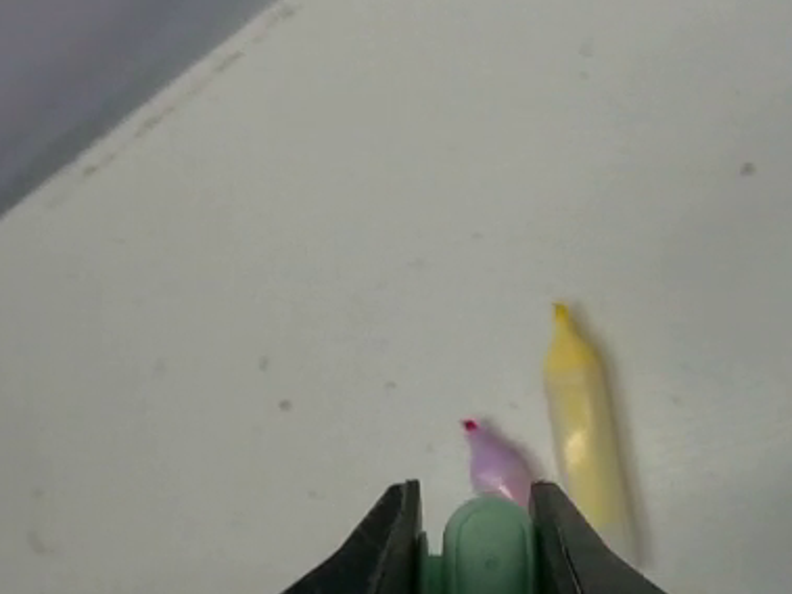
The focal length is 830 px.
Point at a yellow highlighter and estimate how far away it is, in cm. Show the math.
Location: (573, 367)
Edges: (555, 441), (615, 428)
Size in pixels = sqrt((615 - 555)^2 + (441 - 428)^2) = 61 px
Real size: about 2.3 cm
Depth = focal length * real size / size in pixels = 830 * 2.3 / 61 = 31.3 cm
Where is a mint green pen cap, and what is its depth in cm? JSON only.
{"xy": [479, 584], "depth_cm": 13.1}
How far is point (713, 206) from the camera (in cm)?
29.0
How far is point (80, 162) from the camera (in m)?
0.536
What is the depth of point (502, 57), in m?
0.344
